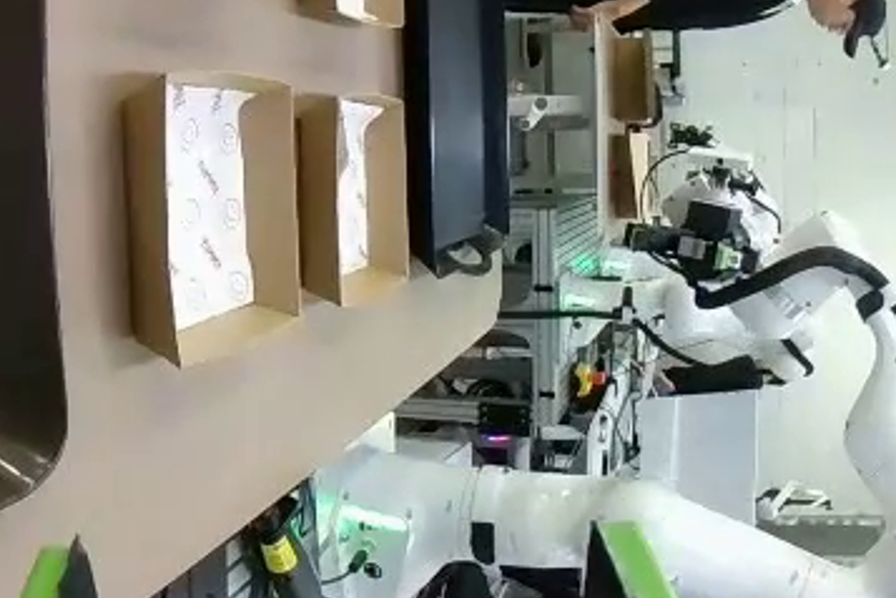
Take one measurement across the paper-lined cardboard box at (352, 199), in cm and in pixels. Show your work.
True size ≈ 15.0 cm
Endpoints: (348, 99), (357, 302)
Size in pixels = √((357 - 348)² + (302 - 99)²) = 203 px
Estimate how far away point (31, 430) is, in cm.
34.7
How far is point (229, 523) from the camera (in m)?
0.53
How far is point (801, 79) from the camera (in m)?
3.83
